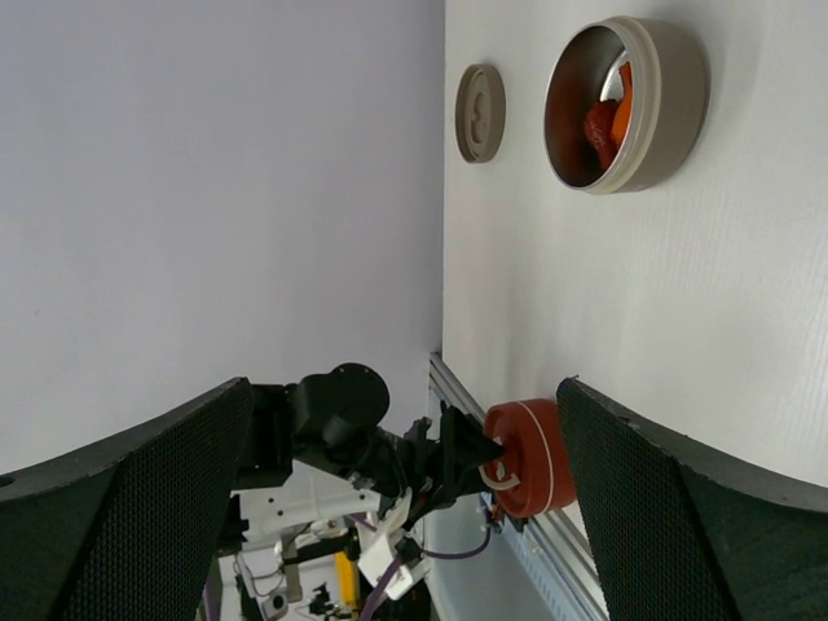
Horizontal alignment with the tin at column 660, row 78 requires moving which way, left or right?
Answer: right
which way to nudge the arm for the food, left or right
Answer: right
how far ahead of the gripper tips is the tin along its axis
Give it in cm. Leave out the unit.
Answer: 22.3
